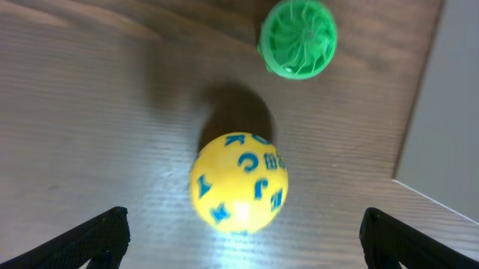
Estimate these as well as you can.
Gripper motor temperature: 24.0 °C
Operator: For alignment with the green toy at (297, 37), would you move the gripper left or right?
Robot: Right
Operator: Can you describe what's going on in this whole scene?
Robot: A round yellow object with blue markings sits on a brown wooden surface, with a small green ridged object behind it. Two dark gripper fingertips reach in from the lower corners, and part of a plain grey object shows at the right edge. Light reflects off the wood in the lower part of the view.
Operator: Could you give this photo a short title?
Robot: Two small objects on wood
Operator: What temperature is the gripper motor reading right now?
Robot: The gripper motor is reading 24.0 °C.
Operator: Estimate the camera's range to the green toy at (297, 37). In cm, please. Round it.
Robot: 16 cm
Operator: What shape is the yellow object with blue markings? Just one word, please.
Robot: Round
